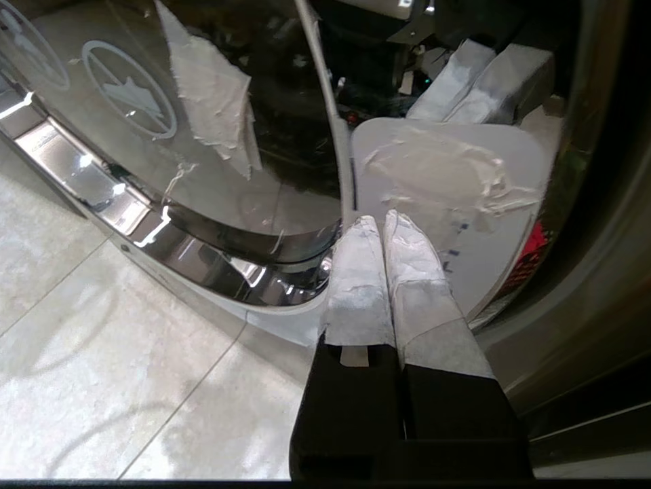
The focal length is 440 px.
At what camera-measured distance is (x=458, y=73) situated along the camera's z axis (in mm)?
127

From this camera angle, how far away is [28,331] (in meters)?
0.731

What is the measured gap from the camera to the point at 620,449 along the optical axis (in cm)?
18.7

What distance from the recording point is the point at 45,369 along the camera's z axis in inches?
27.55

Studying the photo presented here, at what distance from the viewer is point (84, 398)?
675 millimetres

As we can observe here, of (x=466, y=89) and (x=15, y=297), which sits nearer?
(x=466, y=89)

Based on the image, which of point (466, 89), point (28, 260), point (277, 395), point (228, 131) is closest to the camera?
point (466, 89)

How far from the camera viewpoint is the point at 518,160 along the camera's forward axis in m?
0.128

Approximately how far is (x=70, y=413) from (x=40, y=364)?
0.101m

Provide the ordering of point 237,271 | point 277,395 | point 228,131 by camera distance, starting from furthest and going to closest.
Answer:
point 277,395
point 237,271
point 228,131

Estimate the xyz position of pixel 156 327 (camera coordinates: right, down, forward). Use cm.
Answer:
(-27.2, 13.4, 71.9)

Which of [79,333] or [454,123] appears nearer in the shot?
[454,123]

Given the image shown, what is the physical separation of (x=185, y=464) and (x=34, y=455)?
0.722ft

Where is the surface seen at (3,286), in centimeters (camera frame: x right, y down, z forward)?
(-55.3, 7.3, 77.2)

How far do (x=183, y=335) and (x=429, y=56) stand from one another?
66.4 centimetres

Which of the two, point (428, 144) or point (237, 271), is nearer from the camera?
point (428, 144)

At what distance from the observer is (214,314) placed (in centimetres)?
71.9

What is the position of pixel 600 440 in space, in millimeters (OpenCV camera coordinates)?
(131, 93, 201)

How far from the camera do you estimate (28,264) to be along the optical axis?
788 millimetres

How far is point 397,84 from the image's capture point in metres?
0.143

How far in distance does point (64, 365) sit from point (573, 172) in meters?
0.780

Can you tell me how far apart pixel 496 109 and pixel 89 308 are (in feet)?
2.535

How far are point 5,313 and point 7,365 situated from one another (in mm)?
93
